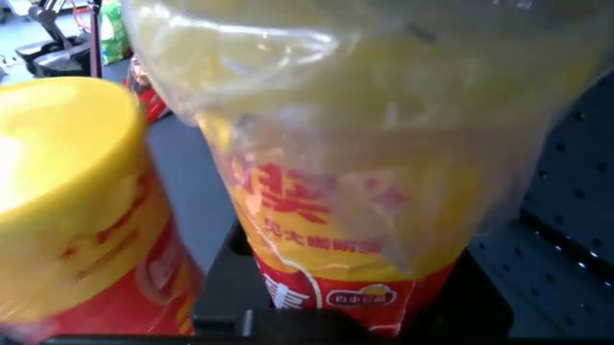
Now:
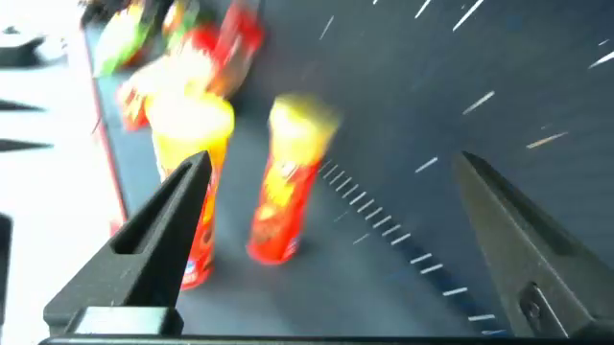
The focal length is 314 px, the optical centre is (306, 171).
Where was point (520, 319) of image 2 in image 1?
on the gripper
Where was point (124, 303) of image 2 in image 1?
on the gripper
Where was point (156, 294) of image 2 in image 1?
on the gripper
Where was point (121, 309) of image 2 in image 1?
on the gripper
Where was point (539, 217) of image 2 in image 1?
on the gripper
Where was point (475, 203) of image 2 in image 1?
on the gripper
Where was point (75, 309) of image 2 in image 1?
on the gripper
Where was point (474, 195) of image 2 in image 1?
on the gripper
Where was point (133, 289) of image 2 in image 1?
on the gripper
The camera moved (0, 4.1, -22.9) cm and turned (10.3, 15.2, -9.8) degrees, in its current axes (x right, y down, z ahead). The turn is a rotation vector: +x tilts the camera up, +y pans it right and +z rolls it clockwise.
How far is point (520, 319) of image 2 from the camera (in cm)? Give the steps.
Match in image 1: it moves with the camera, so can't triangulate
Depth: about 8.1 cm
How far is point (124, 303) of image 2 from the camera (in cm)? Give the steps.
Match in image 1: it moves with the camera, so can't triangulate
Depth: about 6.5 cm
